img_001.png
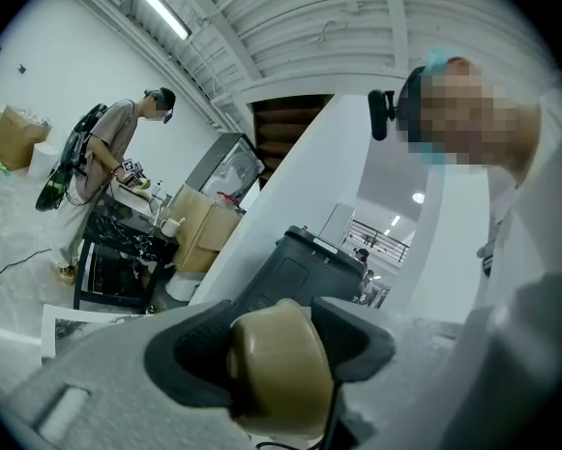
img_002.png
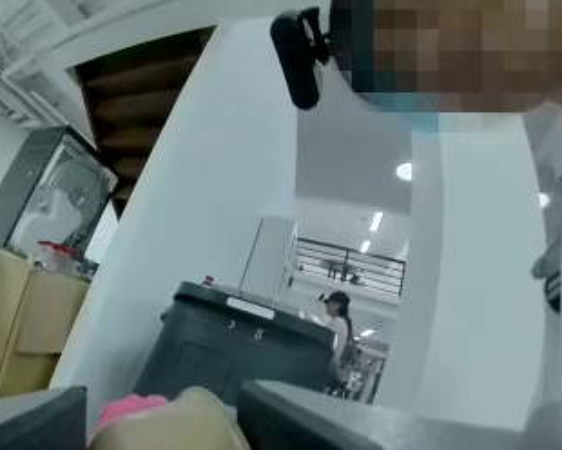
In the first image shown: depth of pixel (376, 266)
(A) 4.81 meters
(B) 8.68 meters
A
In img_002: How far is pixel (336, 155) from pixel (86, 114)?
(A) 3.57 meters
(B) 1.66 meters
A
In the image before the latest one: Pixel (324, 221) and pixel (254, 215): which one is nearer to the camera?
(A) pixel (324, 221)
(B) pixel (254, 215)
B
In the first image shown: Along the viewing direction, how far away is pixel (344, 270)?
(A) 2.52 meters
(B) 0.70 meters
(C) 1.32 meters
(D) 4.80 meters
B
